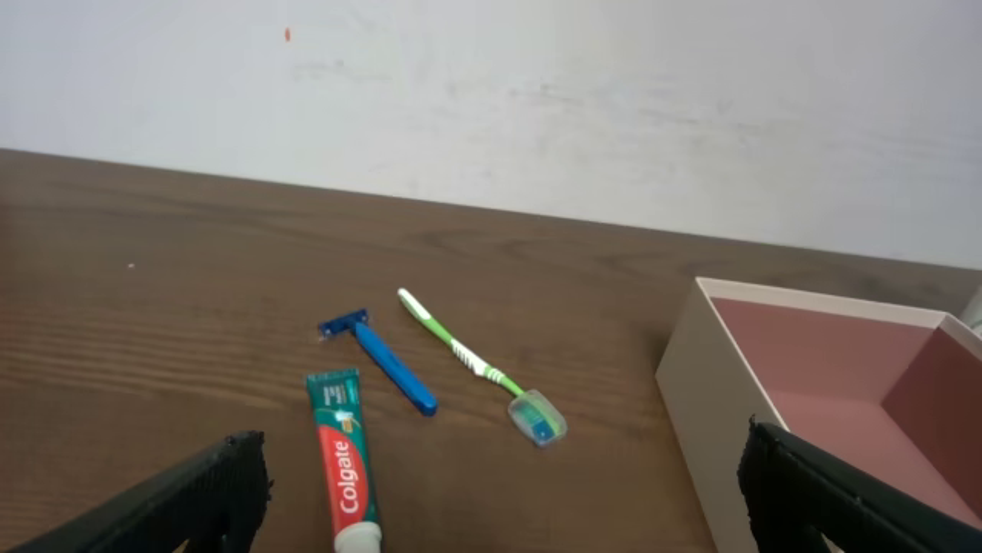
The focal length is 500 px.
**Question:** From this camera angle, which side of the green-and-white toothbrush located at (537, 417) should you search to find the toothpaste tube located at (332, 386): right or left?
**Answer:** left

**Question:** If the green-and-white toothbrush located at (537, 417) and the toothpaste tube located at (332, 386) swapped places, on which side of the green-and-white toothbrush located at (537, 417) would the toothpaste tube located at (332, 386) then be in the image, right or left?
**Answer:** right

